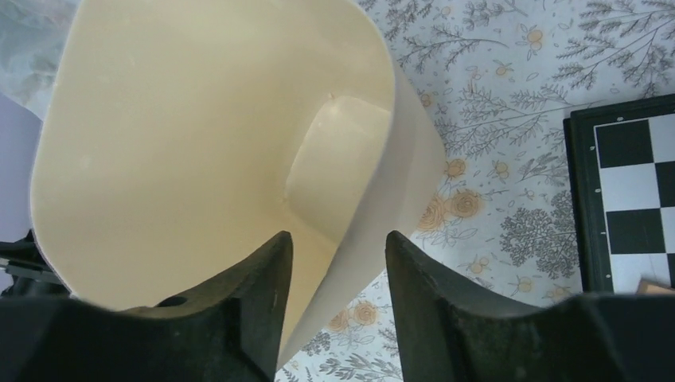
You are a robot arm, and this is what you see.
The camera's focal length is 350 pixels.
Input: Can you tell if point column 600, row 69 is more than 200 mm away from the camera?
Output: Yes
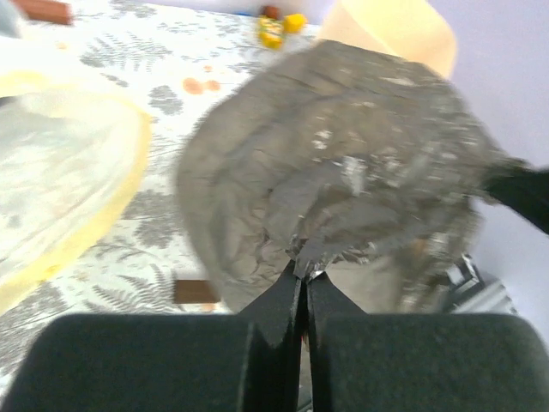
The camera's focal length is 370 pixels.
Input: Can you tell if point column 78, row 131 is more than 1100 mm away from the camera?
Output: No
